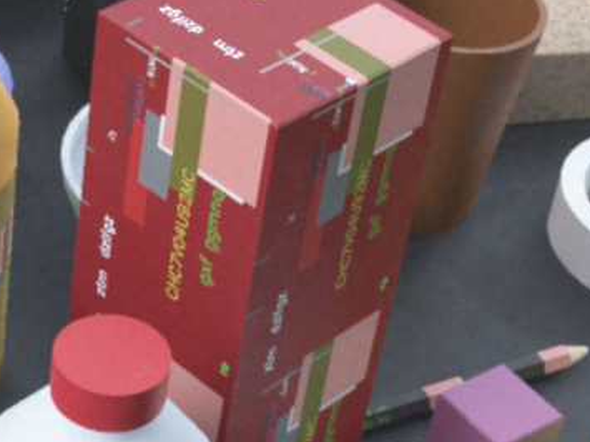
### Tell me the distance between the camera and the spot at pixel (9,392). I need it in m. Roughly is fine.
Roughly 0.68 meters

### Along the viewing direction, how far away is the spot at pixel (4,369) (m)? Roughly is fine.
Roughly 0.68 meters

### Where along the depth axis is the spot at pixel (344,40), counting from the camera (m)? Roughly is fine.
Roughly 0.53 meters

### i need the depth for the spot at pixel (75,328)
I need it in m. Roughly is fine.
Roughly 0.50 meters

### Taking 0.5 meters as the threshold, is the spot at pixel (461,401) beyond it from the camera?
Yes

